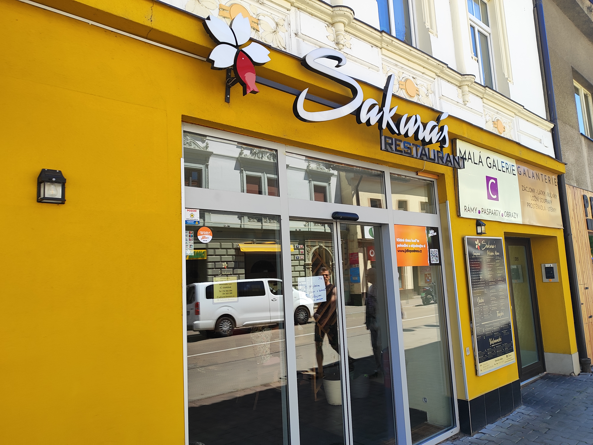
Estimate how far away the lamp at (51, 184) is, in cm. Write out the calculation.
Opposite edges: (51, 169), (51, 203)
True size ≈ 16.3 cm
Size in pixels = 203 − 169 = 34 px
Focal length ≈ 410 px
Distance from the camera = focal length × true size / size in pixels = 410 × 16.3 / 34 = 196.6 cm
